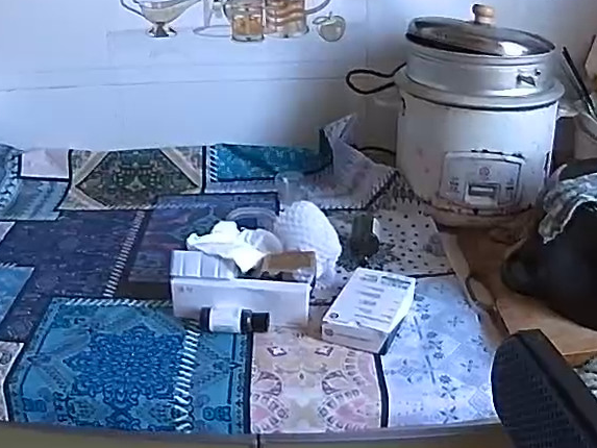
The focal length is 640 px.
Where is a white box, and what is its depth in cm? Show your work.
Position in the image: (371, 306)
Edge pixels: (333, 301), (405, 317)
Size in pixels = sqrt((405 - 333)^2 + (317 - 301)^2) = 74 px
Real size: about 8.0 cm
Distance from the camera = focal length * real size / size in pixels = 640 * 8.0 / 74 = 69.2 cm
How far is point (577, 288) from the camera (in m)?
0.60
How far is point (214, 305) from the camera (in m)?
0.70
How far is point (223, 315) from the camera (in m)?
0.69
